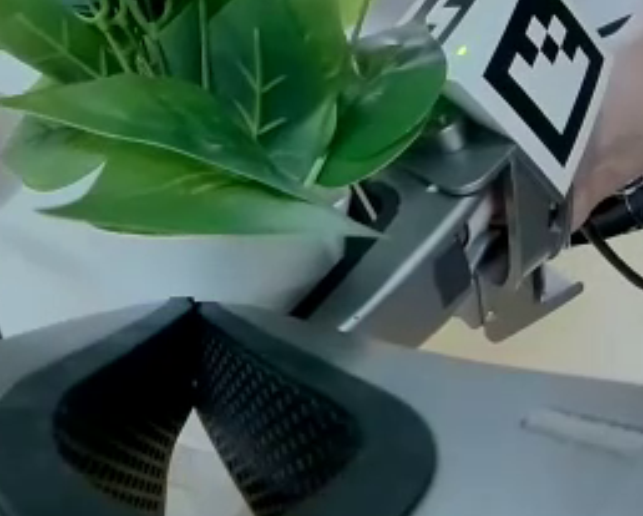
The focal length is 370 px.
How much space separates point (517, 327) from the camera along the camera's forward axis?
0.756 ft

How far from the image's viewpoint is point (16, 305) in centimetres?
56.9

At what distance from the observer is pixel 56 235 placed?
0.637 m

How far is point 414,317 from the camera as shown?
0.157 metres

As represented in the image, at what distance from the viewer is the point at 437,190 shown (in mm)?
155

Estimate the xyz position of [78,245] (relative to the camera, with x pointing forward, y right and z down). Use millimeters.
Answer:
(683, -492, 1)

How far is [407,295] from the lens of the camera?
14.8cm

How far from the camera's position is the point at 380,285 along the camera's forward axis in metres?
0.143

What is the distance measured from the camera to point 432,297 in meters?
0.158

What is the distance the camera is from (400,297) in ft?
0.480
